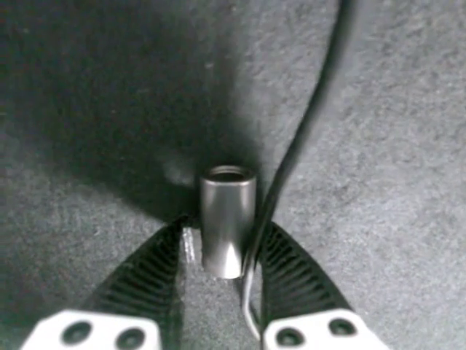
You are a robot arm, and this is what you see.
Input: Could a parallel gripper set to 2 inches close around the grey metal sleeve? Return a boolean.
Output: true
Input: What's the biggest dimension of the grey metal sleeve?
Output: roughly 1.6 inches
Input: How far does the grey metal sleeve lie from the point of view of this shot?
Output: roughly 4.1 inches
